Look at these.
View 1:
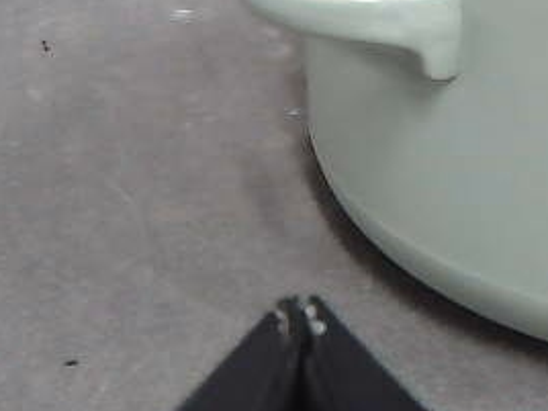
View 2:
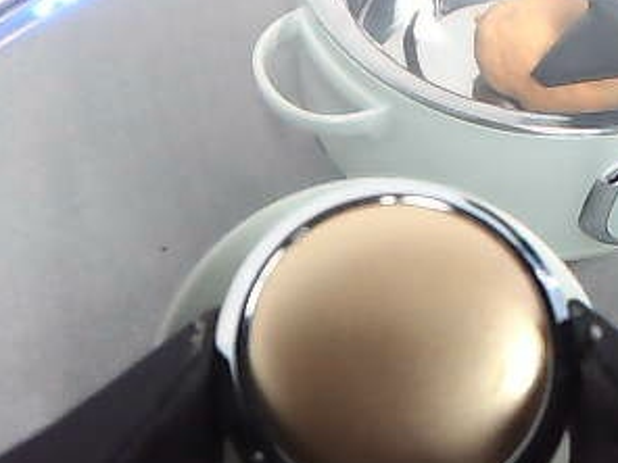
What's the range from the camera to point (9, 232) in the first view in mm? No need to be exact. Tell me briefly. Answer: Depth: 363 mm.
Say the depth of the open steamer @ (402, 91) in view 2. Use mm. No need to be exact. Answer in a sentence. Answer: It's 384 mm away.
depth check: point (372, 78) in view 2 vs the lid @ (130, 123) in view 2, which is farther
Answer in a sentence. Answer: The lid @ (130, 123) in view 2 is more distant.
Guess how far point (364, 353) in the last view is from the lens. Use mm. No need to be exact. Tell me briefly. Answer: Depth: 110 mm.
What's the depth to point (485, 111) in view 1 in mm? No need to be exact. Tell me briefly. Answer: About 225 mm.
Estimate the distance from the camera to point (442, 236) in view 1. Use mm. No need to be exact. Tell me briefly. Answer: Looks like 261 mm.
